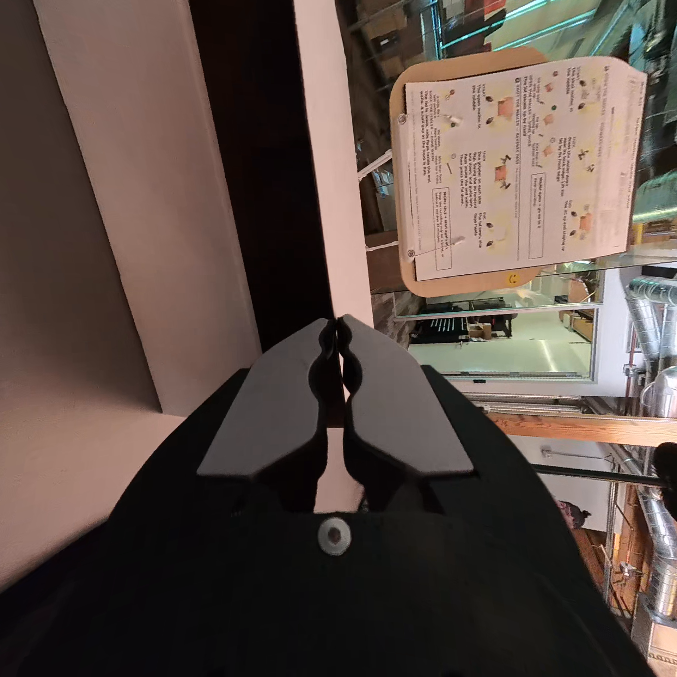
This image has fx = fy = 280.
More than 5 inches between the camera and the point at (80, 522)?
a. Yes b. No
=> a.
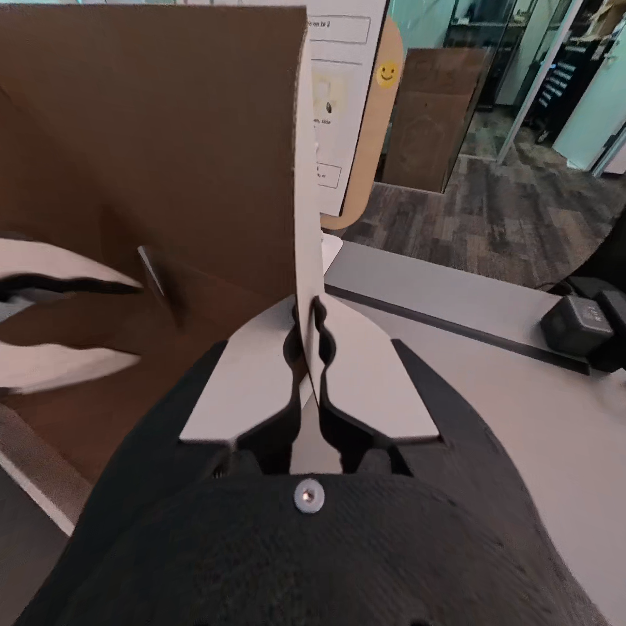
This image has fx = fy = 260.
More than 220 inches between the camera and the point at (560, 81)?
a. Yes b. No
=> b.
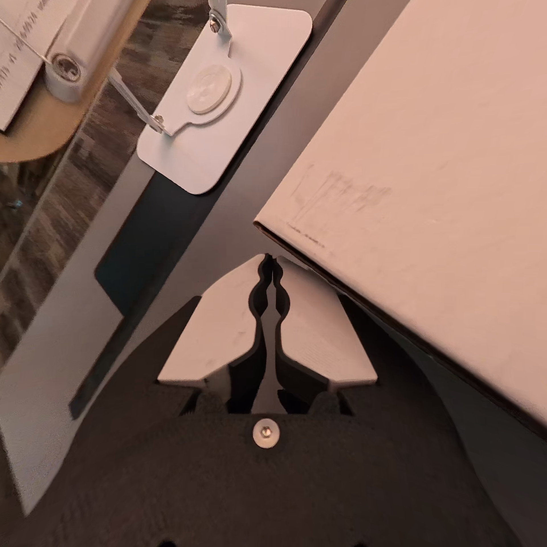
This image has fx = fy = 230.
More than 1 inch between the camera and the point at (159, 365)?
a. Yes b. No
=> a.
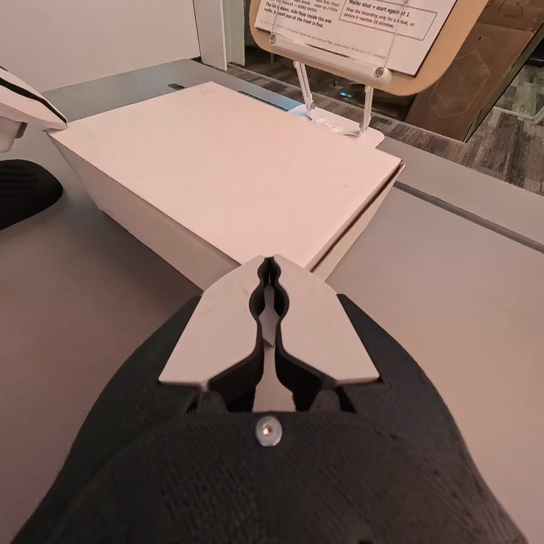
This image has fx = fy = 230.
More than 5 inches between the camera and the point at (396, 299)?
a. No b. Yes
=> b.
